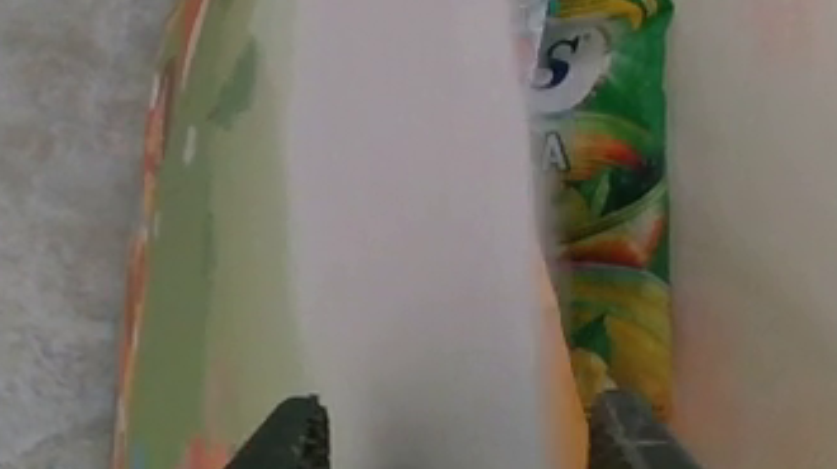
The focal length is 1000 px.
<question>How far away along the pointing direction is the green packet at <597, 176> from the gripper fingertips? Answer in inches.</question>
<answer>6.6 in</answer>
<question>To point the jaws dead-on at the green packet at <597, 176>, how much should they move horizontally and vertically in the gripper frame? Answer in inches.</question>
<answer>right by 1.6 in; down by 2.9 in</answer>
